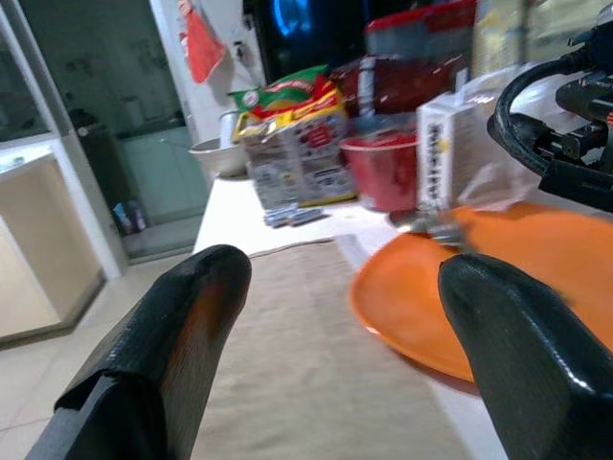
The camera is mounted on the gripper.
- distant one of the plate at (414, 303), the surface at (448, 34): surface at (448, 34)
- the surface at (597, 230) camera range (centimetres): 31.5
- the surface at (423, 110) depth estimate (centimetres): 38.2
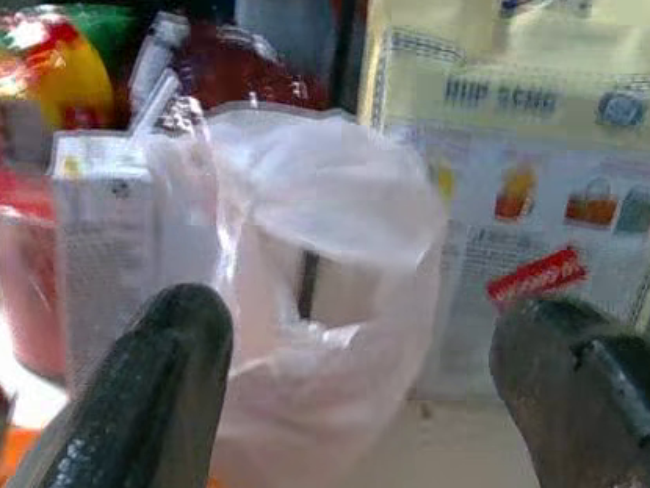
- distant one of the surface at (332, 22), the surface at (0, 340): surface at (332, 22)
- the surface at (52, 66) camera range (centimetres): 35.7
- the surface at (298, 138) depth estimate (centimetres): 18.8
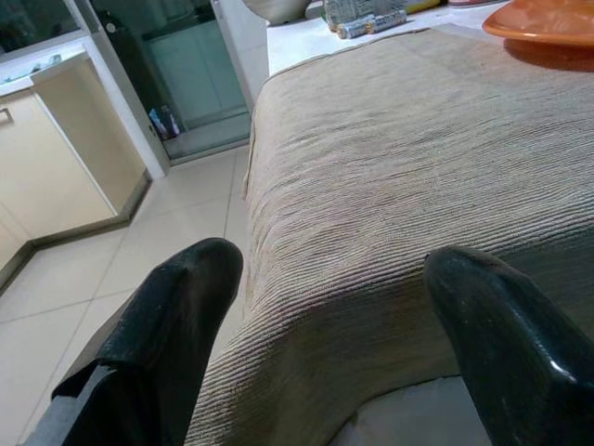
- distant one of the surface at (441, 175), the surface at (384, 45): surface at (384, 45)
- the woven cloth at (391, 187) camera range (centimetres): 16.0
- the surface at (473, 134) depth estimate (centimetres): 17.8
